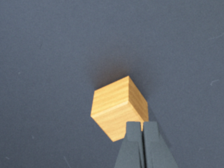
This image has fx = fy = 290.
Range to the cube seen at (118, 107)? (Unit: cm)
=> 22.1
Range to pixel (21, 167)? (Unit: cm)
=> 33.0
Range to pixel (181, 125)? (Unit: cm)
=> 27.7
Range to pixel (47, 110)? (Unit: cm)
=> 27.4
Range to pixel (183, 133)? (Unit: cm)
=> 28.3
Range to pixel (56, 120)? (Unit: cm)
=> 28.1
